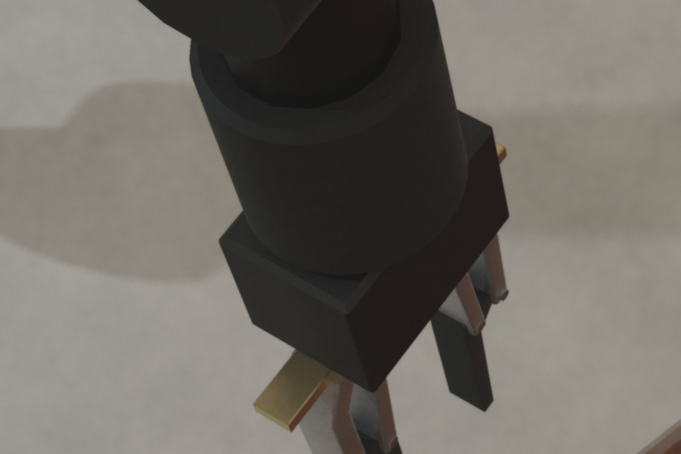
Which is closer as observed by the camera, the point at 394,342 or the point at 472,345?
the point at 394,342

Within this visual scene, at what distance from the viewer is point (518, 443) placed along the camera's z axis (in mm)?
1017

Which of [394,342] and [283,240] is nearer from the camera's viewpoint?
[283,240]

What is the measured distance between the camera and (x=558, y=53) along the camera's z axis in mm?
1115

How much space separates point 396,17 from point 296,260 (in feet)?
0.296

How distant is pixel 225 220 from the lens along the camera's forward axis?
1.076m

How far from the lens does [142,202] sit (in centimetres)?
108.1

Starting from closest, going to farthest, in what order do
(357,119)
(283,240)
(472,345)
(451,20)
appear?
(357,119) < (283,240) < (472,345) < (451,20)

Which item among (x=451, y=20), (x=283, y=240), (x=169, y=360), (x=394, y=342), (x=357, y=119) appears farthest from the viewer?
(x=451, y=20)

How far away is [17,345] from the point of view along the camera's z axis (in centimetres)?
104.7

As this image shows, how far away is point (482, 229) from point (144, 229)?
41.0cm

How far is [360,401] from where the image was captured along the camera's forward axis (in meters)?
0.728

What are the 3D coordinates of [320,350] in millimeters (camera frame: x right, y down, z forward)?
(-6, 39, 677)

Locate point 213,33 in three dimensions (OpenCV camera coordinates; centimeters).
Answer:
(-3.2, -4.9, 54.4)

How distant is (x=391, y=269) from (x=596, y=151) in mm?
457

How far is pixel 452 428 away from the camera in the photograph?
3.351 feet

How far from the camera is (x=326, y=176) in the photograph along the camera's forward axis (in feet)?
1.950

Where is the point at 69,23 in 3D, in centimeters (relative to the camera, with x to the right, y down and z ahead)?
(-14.2, -10.6, 113.1)

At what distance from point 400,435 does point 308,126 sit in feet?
1.505

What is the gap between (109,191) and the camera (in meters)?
1.085

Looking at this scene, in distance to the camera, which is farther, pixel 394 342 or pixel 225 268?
pixel 225 268

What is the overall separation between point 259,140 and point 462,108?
524mm

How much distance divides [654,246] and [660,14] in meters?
0.135
